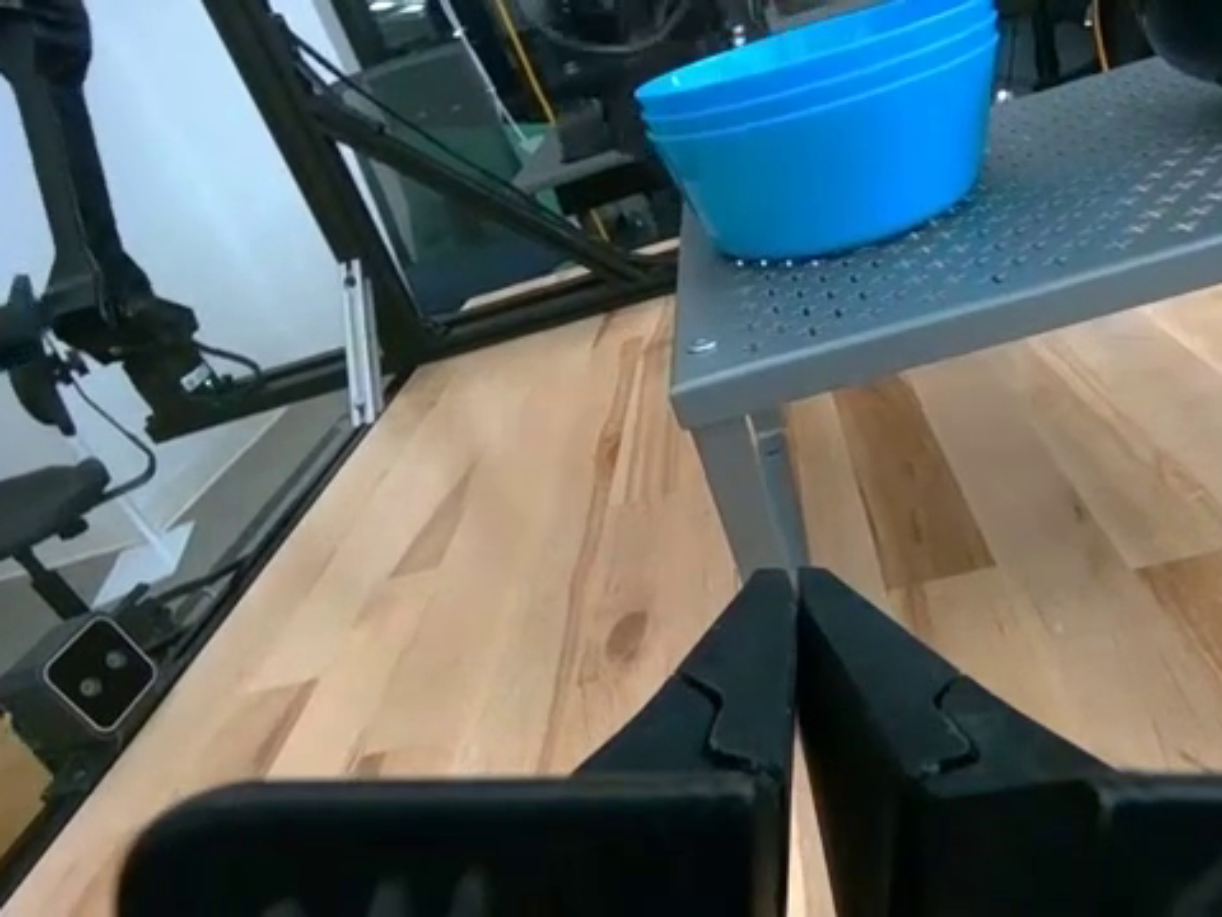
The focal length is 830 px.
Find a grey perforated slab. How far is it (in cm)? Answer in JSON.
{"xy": [1154, 192], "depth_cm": 23.6}
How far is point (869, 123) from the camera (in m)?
0.235
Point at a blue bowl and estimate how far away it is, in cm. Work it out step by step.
Location: (821, 179)
Edges: (828, 105), (866, 242)
Span in the image = √((866 − 828)² + (242 − 105)²) = 142 px
Actual span ≈ 4.3 cm
Depth = focal length × actual span ÷ span in the image = 830 × 4.3 ÷ 142 = 25.1 cm
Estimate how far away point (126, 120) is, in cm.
227.9
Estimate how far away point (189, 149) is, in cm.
243.8
